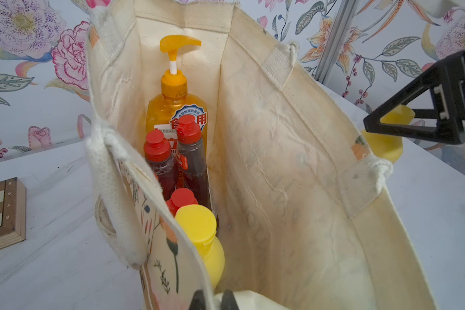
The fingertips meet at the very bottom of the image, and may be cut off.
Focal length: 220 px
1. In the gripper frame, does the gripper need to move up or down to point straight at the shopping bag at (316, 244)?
Down.
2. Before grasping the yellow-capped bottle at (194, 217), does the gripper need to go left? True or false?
True.
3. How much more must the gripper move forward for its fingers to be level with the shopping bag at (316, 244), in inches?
~3.1 in.
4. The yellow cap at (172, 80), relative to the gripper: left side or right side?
Left.
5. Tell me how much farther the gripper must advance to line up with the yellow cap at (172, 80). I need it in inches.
~9.6 in.
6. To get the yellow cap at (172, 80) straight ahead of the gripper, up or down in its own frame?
Up.
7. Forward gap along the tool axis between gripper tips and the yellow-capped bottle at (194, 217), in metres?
~0.053 m.
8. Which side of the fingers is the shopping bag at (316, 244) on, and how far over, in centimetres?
8.4 cm to the right.
